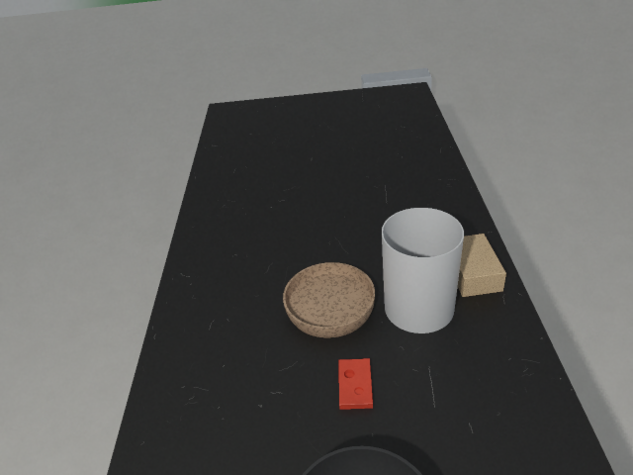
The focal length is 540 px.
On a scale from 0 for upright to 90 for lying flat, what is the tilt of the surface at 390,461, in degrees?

roughly 10 deg

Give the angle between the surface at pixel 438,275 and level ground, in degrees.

roughly 89 deg

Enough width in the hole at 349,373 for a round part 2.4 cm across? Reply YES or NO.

NO

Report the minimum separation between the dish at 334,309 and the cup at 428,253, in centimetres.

roughly 1.2 cm

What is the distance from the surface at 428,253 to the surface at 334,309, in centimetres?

roughly 14.6 cm

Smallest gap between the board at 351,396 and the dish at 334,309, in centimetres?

roughly 4.0 cm

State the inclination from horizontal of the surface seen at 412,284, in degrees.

roughly 89 deg

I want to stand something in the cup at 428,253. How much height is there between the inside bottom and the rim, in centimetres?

roughly 12.4 cm

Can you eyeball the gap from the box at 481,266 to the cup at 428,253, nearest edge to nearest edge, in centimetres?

roughly 1.5 cm

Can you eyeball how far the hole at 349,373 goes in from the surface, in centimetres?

roughly 0.7 cm

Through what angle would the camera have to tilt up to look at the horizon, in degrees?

roughly 39 deg

